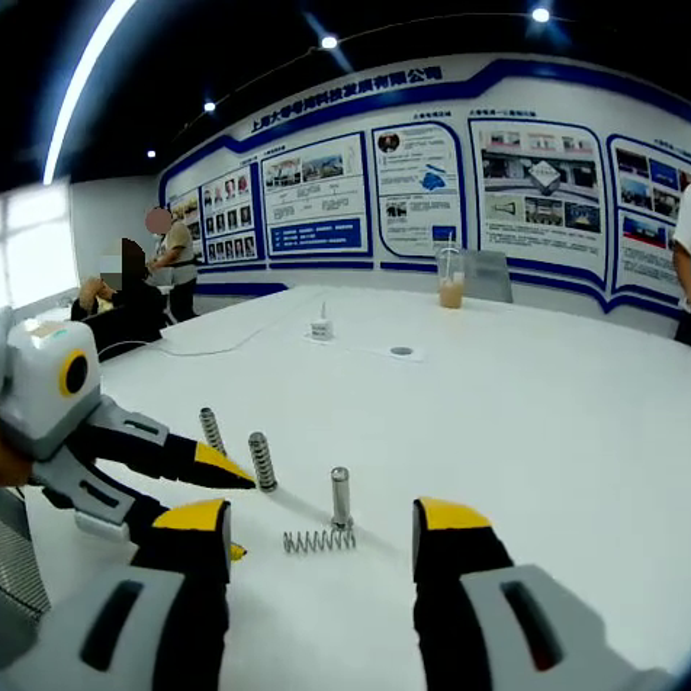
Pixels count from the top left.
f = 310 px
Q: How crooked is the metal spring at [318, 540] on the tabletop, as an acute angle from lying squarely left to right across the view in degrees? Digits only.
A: 10
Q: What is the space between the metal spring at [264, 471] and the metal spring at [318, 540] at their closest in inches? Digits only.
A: 2
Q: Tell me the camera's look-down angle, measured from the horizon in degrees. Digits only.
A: 20
